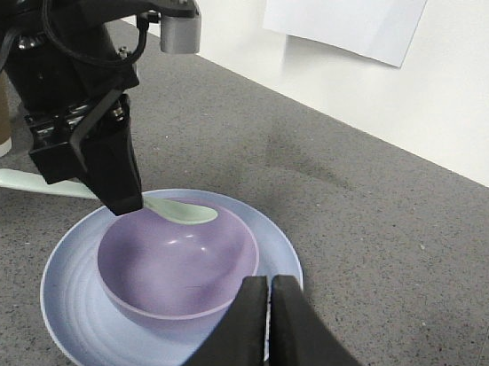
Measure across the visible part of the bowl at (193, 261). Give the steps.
Real size ≈ 12.9 cm
Edges: (99, 273), (259, 254)
Size in pixels = √((259 - 99)² + (273 - 254)²) = 161 px
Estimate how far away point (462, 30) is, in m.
0.549
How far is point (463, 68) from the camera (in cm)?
56.9
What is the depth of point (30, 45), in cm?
23.0
